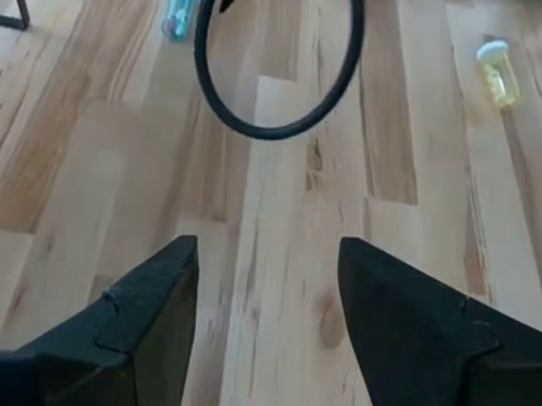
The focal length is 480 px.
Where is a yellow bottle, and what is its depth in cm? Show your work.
Pixel: (491, 54)
Opposite edges: (489, 42), (507, 107)
Size in the image = √((507 − 489)² + (107 − 42)²) = 67 px
Real size ≈ 6.3 cm
Distance = focal length × real size / size in the image = 480 × 6.3 / 67 = 45.1 cm
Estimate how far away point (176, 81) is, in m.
0.385
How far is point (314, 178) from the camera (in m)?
0.355
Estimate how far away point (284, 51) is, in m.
0.421
